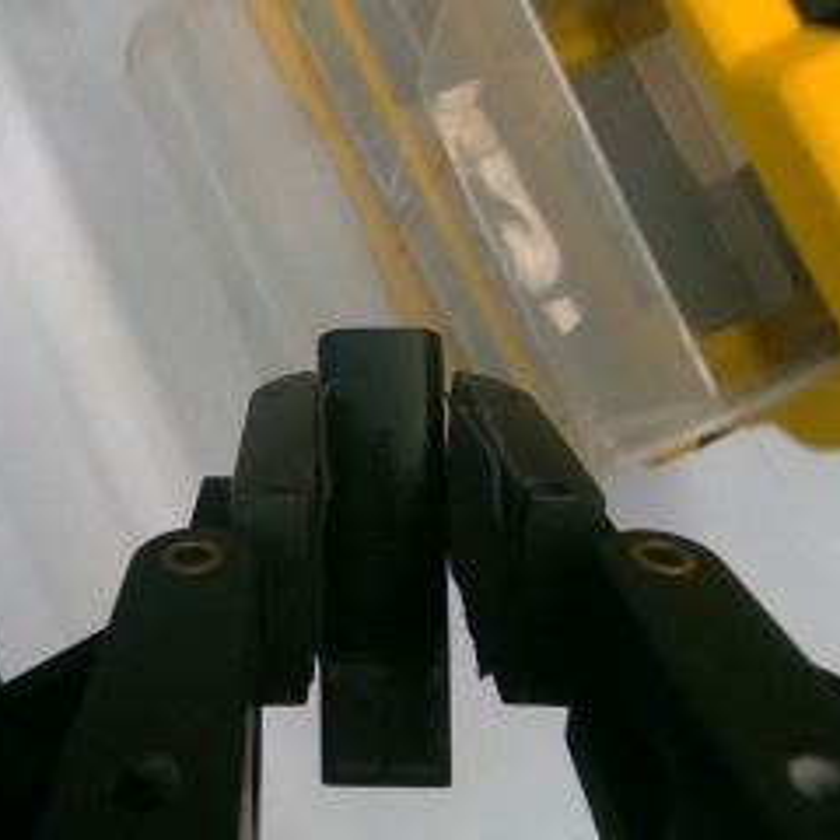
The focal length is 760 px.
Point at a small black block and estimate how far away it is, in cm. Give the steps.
Pixel: (383, 526)
Opposite edges: (385, 330), (385, 785)
Size in pixels = 785 - 330 = 455 px
Physical size: about 5.8 cm
Depth = focal length * physical size / size in pixels = 760 * 5.8 / 455 = 9.7 cm
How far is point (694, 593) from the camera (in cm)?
6.6
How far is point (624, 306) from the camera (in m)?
0.16
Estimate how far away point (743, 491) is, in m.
0.44
